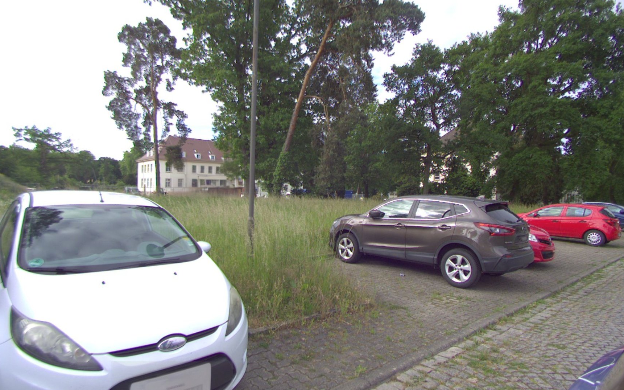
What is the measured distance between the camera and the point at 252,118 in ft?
18.2

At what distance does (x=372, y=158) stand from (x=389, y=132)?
26083 millimetres

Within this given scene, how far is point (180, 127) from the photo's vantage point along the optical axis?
4453 centimetres

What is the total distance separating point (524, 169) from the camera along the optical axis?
130 feet

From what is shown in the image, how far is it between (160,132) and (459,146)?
34377mm

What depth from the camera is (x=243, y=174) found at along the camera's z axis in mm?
33071

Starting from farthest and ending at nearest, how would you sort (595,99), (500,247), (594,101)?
(594,101) > (595,99) > (500,247)

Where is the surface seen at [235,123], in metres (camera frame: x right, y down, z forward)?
(-6.67, -5.98, 31.37)

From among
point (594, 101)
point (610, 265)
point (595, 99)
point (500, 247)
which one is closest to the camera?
point (500, 247)

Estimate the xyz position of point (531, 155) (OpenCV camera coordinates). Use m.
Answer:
(23.78, -4.09, 39.83)

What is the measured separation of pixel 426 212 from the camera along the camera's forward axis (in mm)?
7448

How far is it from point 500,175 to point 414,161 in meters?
9.85

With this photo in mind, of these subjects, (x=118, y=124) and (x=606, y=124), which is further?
(x=118, y=124)

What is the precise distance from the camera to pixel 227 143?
115 ft

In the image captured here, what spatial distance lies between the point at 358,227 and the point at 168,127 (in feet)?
141

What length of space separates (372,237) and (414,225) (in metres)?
1.02

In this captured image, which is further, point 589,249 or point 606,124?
point 606,124

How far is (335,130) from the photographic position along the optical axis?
2914 cm

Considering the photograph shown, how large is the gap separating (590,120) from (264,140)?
32.5 metres

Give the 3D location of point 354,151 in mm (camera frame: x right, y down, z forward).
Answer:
(7700, -7569, 65636)

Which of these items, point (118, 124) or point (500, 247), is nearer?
point (500, 247)

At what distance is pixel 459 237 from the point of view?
6.46 meters

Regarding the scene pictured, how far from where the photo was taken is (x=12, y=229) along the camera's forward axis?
13.0 feet
